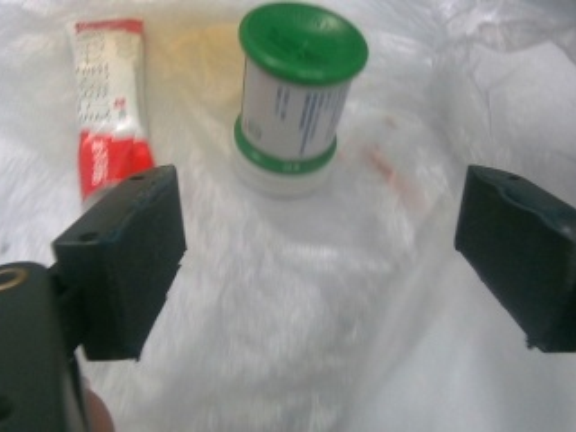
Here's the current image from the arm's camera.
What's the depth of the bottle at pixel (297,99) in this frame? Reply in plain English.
In this image, the depth of the bottle at pixel (297,99) is roughly 0.114 meters.
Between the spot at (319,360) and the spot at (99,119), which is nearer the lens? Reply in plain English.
Of the two, the spot at (99,119) and the spot at (319,360), the one nearest the camera is the spot at (319,360).
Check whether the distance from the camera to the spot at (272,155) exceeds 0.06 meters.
Yes.
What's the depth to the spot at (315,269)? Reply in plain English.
From where the picture was taken, the spot at (315,269) is about 0.133 meters away.
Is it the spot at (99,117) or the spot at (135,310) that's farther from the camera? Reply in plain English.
Of the pair the spot at (99,117) and the spot at (135,310), the one farther out is the spot at (99,117).
